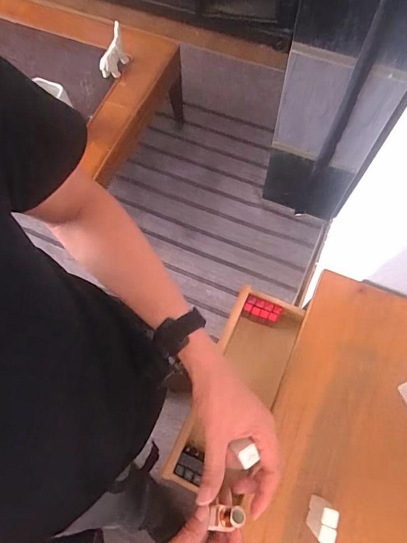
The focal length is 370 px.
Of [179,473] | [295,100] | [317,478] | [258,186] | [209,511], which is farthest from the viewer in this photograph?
[258,186]

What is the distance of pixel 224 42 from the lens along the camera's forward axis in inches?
82.43

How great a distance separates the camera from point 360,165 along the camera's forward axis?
1269mm

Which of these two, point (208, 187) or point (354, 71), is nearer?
point (354, 71)

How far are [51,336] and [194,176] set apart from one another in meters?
1.491

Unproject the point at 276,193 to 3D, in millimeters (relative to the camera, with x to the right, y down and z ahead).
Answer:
(334, -358, 1686)

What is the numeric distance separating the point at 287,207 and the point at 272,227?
0.382 ft

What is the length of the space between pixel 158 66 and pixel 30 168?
1.273 meters

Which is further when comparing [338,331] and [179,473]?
[179,473]

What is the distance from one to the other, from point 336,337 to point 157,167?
137.7 cm

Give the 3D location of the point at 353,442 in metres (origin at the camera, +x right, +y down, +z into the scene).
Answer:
(0.243, 0.276, 0.594)

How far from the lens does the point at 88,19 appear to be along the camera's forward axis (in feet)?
5.186

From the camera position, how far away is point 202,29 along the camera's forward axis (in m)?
2.136

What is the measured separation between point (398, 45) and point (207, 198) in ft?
3.345

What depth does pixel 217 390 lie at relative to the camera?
1.254ft

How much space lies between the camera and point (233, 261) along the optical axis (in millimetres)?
1641

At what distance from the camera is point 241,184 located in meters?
1.787

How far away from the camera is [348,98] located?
1.064m

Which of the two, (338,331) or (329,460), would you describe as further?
(338,331)

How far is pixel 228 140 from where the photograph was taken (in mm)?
1878

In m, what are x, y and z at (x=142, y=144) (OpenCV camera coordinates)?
(-0.301, -0.633, 1.825)

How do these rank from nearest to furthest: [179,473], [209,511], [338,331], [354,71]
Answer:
[209,511], [338,331], [179,473], [354,71]

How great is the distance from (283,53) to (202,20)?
1.684 feet
